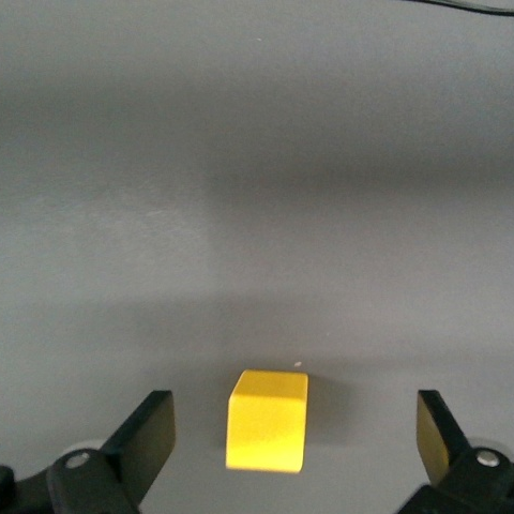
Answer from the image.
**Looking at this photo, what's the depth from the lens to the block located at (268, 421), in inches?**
10.5

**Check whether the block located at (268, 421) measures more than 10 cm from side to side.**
No.

